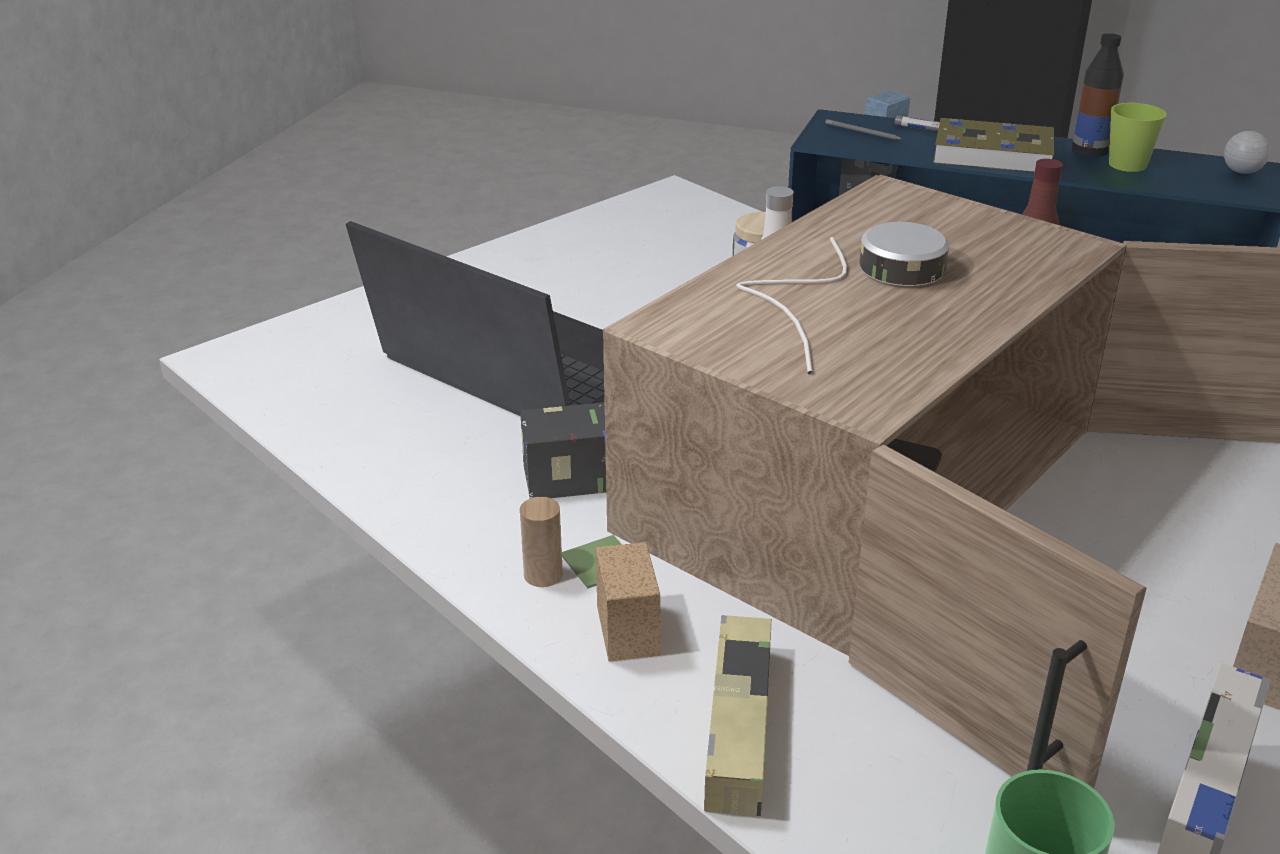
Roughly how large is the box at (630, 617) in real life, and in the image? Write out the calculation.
True span ≈ 10.2 cm
Edge pixels: (623, 544), (634, 658)
Apparent span = sqrt((634 - 623)^2 + (658 - 544)^2) = 115 px
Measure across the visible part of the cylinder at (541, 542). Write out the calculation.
True span ≈ 8.7 cm
Edge pixels: (539, 497), (543, 586)
Apparent span = sqrt((543 - 539)^2 + (586 - 497)^2) = 89 px
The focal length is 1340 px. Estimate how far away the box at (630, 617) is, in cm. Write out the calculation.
Depth = focal length * true span / apparent span = 1340 * 10.2 / 115 = 118.9 cm
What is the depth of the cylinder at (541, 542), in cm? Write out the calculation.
Depth = focal length * true span / apparent span = 1340 * 8.7 / 89 = 131.0 cm
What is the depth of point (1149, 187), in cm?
209.5
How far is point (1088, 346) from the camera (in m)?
1.455
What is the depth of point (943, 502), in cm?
102.7
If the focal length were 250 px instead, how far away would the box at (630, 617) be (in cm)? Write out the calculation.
Depth = focal length * true span / apparent span = 250 * 10.2 / 115 = 22.2 cm
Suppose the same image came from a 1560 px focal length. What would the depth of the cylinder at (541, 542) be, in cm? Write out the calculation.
Depth = focal length * true span / apparent span = 1560 * 8.7 / 89 = 152.5 cm
